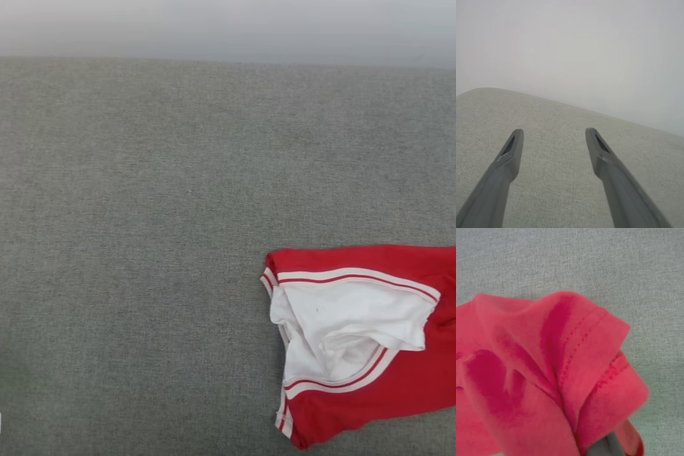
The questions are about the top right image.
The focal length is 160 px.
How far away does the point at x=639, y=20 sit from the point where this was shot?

48.5 centimetres

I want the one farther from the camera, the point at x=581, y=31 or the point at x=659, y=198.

The point at x=581, y=31

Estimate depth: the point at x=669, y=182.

27.9 centimetres

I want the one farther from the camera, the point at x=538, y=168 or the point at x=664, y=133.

The point at x=664, y=133

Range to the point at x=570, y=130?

33.8 centimetres

